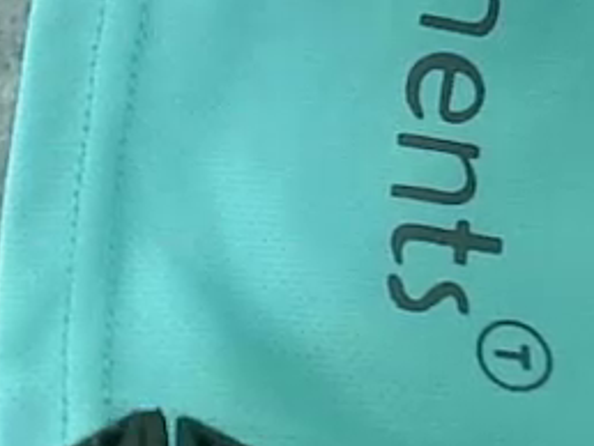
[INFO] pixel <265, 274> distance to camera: 15.2 centimeters
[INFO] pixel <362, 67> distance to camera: 16.2 centimeters
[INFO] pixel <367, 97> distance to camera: 16.1 centimeters
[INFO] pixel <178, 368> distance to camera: 14.7 centimeters
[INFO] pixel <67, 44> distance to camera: 16.3 centimeters
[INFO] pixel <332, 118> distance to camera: 15.9 centimeters
